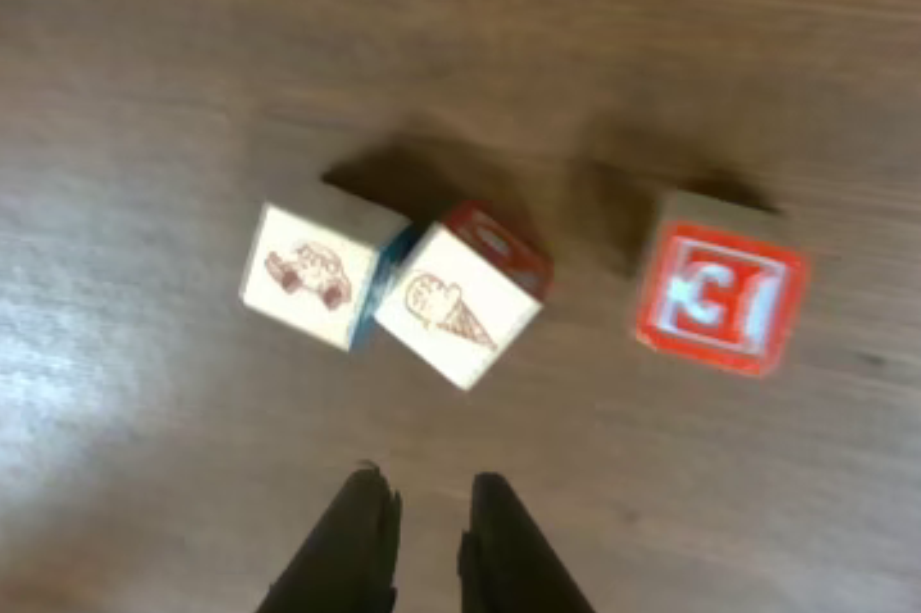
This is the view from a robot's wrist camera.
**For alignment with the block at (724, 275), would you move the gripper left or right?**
right

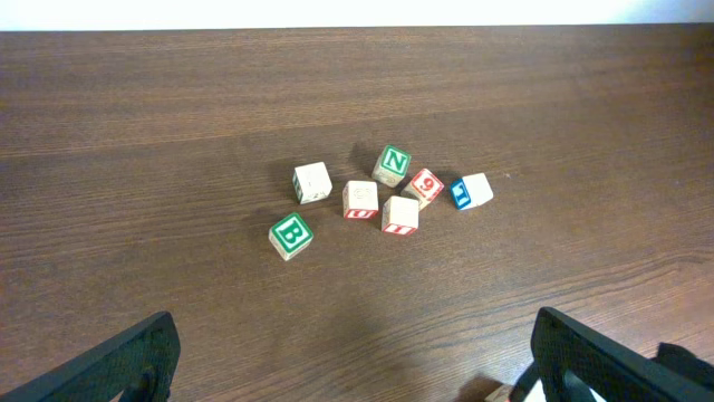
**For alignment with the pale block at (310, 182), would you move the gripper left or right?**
left

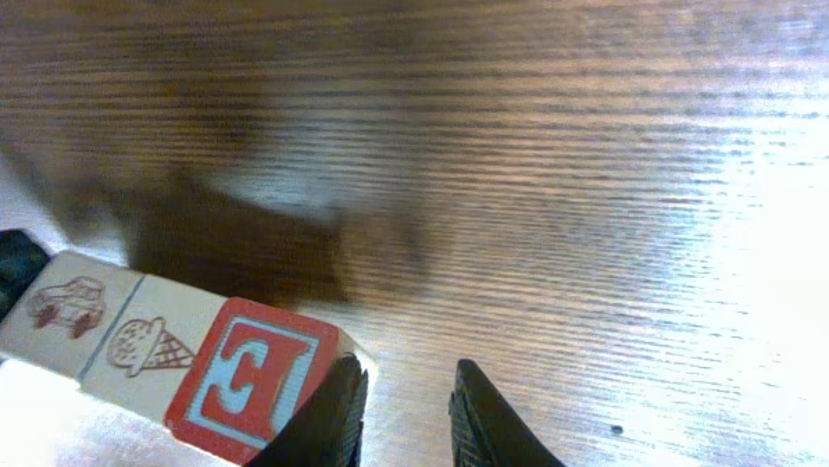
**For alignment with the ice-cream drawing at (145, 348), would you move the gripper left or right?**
left

